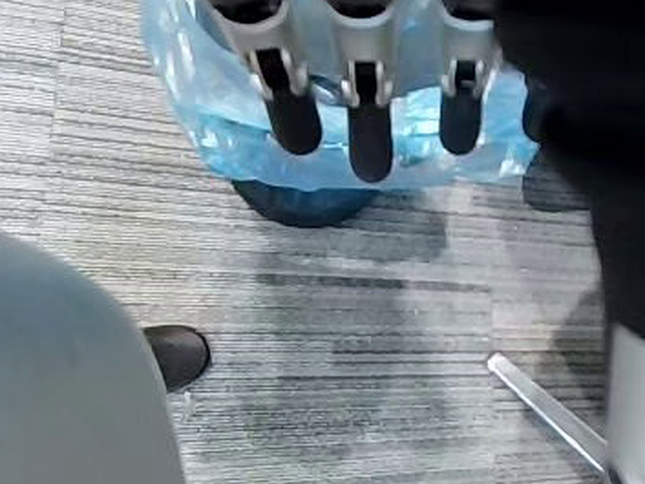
the surface at (x=627, y=106)-the surface at (x=271, y=446) closer to camera	The surface at (x=627, y=106)
the surface at (x=379, y=448) depth	56 centimetres
viewer distance to the surface at (x=231, y=446)	54 centimetres
the surface at (x=614, y=28) distance from the surface at (x=379, y=448)	57 centimetres
the surface at (x=455, y=234) distance to camera	63 centimetres
nearest to cam (the surface at (x=614, y=28)|the surface at (x=370, y=252))	The surface at (x=614, y=28)
